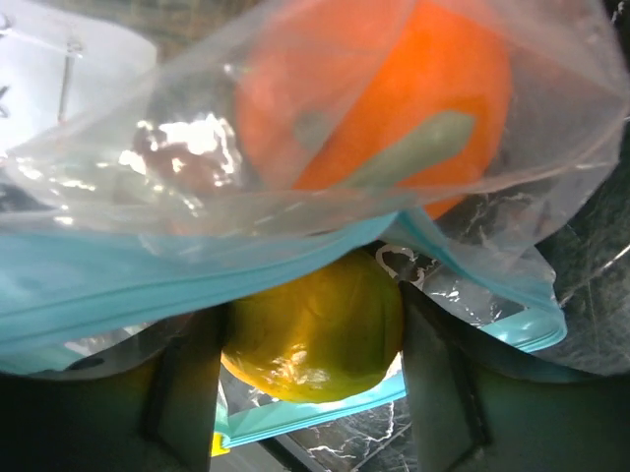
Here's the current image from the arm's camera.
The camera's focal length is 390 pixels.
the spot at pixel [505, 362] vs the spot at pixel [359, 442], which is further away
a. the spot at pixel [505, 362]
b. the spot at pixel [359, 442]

b.

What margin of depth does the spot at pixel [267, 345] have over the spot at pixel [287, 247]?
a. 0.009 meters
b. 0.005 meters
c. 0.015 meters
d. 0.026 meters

d.

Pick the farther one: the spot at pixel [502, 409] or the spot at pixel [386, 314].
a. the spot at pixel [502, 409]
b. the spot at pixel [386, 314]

b.

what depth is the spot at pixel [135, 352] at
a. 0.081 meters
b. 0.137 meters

a.

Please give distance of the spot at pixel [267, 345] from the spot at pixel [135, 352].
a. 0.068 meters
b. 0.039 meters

b.

